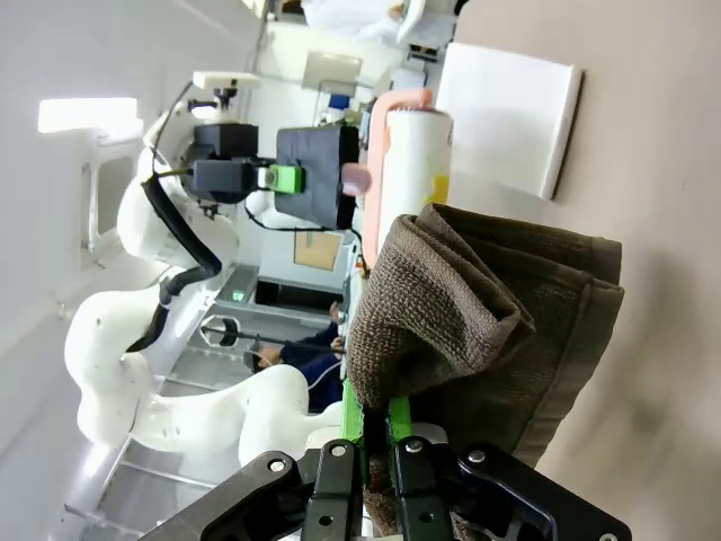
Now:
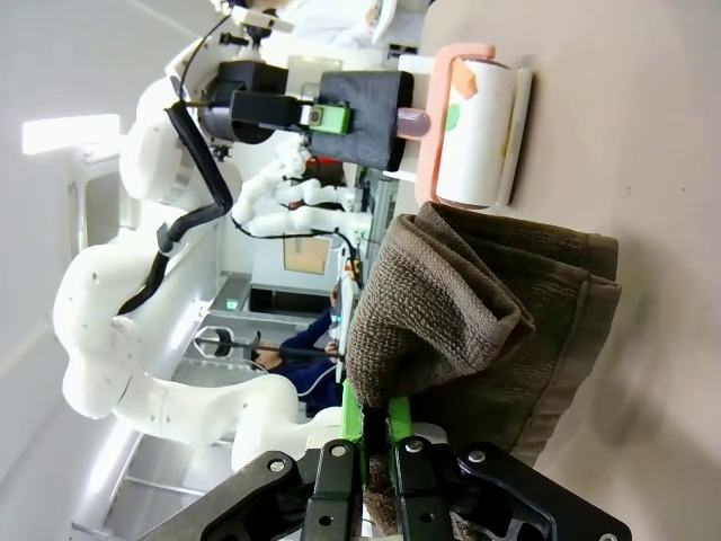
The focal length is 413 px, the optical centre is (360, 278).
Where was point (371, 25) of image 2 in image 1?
[396, 21]
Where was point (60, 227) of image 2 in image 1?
[71, 207]
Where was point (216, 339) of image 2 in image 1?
[222, 329]
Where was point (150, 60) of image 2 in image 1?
[170, 46]
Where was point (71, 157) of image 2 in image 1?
[86, 138]
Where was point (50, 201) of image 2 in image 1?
[62, 181]
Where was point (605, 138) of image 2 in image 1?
[658, 137]
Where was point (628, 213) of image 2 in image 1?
[681, 212]
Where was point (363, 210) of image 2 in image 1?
hidden
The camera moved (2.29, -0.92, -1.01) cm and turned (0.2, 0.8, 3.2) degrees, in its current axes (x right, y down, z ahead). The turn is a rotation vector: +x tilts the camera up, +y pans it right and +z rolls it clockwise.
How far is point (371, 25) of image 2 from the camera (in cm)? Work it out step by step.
Same point in image 1: (396, 21)
Lens distortion: too large to triangulate
Estimated depth ≈ 154.8 cm
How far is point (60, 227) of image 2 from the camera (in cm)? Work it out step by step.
Same point in image 1: (71, 207)
Lens distortion: too large to triangulate
Estimated depth ≈ 201.2 cm
